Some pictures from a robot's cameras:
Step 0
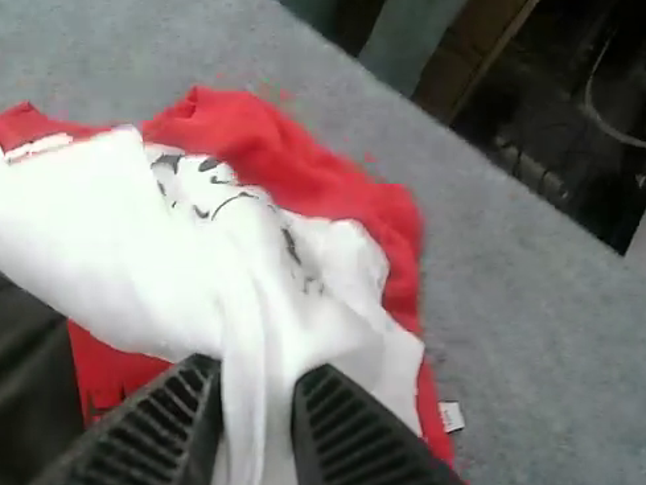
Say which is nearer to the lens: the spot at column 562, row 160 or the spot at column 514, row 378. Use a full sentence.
In the depth comparison of the spot at column 562, row 160 and the spot at column 514, row 378, the closer one is the spot at column 514, row 378.
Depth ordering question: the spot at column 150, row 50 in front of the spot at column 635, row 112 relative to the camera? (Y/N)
Y.
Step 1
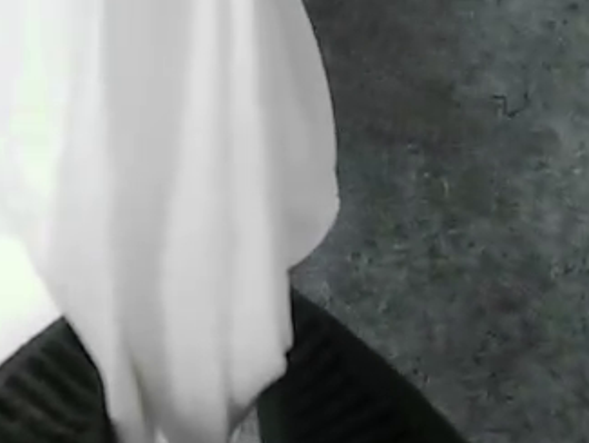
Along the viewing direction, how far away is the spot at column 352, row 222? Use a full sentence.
The depth of the spot at column 352, row 222 is 16.8 centimetres.
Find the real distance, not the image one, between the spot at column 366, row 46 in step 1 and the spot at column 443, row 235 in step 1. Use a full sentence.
Taking depth into account, the spot at column 366, row 46 in step 1 and the spot at column 443, row 235 in step 1 are 4.2 centimetres apart.
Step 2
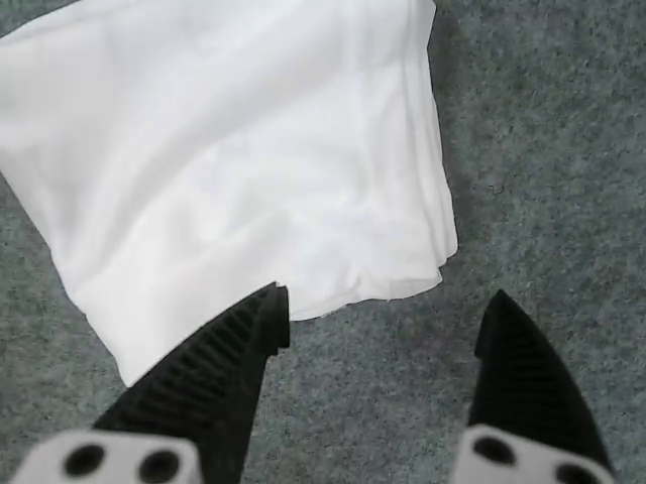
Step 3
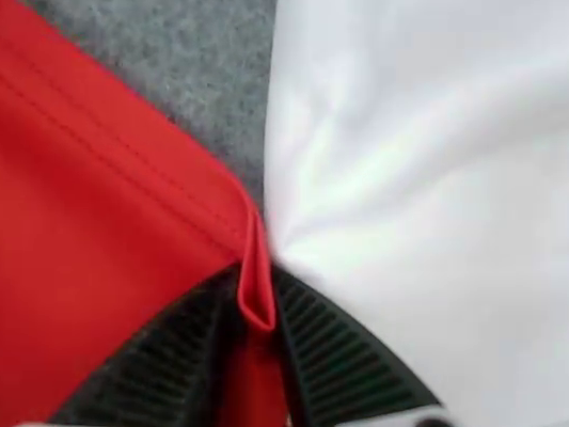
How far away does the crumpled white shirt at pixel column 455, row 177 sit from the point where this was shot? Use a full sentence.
The distance between the camera and the crumpled white shirt at pixel column 455, row 177 comes out to 13.5 centimetres.
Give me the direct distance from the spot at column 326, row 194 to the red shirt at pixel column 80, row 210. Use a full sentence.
The distance separating the spot at column 326, row 194 and the red shirt at pixel column 80, row 210 is roughly 6.0 centimetres.
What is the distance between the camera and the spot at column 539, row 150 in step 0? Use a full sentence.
The distance from the camera to the spot at column 539, row 150 in step 0 is 131.3 centimetres.
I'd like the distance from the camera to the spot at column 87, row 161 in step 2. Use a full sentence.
Relative to the camera, the spot at column 87, row 161 in step 2 sits at a depth of 17.9 centimetres.
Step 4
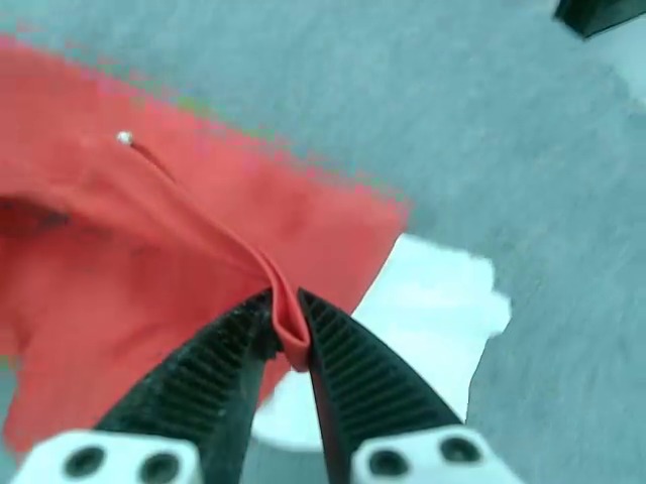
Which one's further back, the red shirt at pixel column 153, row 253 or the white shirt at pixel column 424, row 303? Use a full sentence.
Between the red shirt at pixel column 153, row 253 and the white shirt at pixel column 424, row 303, the one lying at greater depth is the white shirt.
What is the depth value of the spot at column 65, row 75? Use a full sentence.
The spot at column 65, row 75 appears at a camera distance of 25.3 centimetres.
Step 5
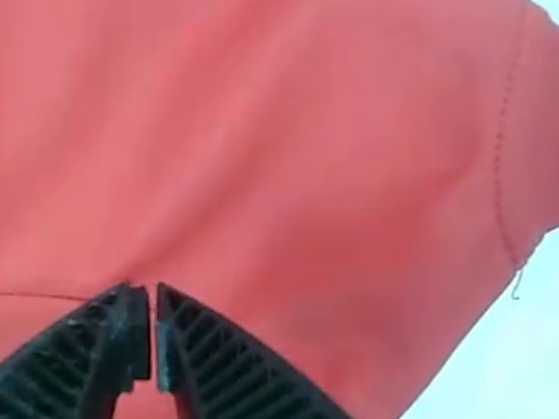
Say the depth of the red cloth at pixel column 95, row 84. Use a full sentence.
From the viewpoint of this photo, the red cloth at pixel column 95, row 84 is 18.2 centimetres away.
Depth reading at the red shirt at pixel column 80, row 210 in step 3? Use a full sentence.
Seen from the camera, the red shirt at pixel column 80, row 210 in step 3 lies at a depth of 11.6 centimetres.
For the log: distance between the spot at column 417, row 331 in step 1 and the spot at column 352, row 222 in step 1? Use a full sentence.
The spot at column 417, row 331 in step 1 and the spot at column 352, row 222 in step 1 sit about 2.8 centimetres from each other.
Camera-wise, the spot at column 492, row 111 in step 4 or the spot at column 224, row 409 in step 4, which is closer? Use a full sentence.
Between the spot at column 492, row 111 in step 4 and the spot at column 224, row 409 in step 4, the one closer to the camera is the spot at column 224, row 409 in step 4.
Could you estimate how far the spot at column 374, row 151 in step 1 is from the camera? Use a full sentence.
Measured from the camera, the spot at column 374, row 151 in step 1 is 16.4 centimetres away.
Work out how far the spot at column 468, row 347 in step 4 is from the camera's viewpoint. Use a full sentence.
Measured from the camera, the spot at column 468, row 347 in step 4 is 30.3 centimetres away.
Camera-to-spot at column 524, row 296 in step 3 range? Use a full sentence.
The spot at column 524, row 296 in step 3 is at a depth of 14.3 centimetres.
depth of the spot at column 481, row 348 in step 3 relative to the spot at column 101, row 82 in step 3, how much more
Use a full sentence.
The extra depth of the spot at column 481, row 348 in step 3 over the spot at column 101, row 82 in step 3 is 2.5 centimetres.
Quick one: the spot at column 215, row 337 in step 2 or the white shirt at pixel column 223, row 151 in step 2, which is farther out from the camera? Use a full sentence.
Of the two, the white shirt at pixel column 223, row 151 in step 2 and the spot at column 215, row 337 in step 2, the farther is the white shirt at pixel column 223, row 151 in step 2.
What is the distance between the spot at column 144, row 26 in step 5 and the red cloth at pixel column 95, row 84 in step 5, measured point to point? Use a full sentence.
In the real scene, the spot at column 144, row 26 in step 5 and the red cloth at pixel column 95, row 84 in step 5 are separated by 2.0 centimetres, point to point.
